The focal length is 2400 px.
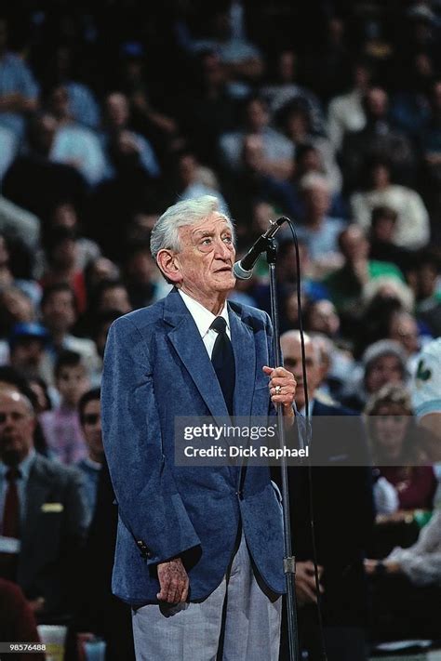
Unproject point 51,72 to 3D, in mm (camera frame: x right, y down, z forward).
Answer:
(-1053, -1607, 14937)

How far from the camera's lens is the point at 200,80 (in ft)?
53.1

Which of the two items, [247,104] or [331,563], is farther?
[247,104]

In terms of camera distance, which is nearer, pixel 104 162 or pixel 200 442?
pixel 200 442

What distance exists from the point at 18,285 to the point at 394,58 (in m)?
6.72

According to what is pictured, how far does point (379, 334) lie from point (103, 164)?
2.59 metres

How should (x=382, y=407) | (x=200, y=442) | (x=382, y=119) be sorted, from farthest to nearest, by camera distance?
(x=382, y=119) → (x=382, y=407) → (x=200, y=442)

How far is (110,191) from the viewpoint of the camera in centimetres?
1370

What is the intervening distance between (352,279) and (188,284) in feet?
28.4

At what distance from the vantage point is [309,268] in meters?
14.0

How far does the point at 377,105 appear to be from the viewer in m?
17.0

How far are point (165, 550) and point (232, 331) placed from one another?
664mm

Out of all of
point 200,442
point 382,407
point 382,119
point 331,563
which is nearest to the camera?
point 200,442

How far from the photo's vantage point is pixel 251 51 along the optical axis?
1734 cm

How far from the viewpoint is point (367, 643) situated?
7.14 metres

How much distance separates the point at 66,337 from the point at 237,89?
18.5ft

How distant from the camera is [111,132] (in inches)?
576

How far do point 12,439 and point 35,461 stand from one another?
109 mm

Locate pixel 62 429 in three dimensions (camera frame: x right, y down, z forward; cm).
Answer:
(-65, 41, 986)

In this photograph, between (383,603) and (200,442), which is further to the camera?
(383,603)

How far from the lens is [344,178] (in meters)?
16.6

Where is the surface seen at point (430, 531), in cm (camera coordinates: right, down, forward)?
(69, 66, 788)

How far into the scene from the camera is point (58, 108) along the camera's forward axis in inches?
565
